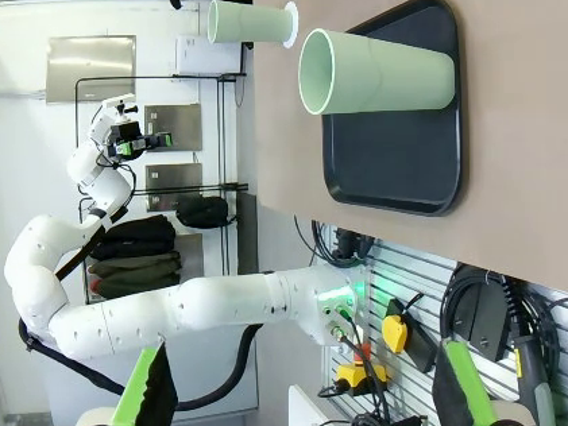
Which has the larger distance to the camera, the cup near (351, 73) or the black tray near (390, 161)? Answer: The black tray, by depth.
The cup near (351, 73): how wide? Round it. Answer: Maybe 7 cm.
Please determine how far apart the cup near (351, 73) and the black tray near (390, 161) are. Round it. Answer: Around 23 cm.
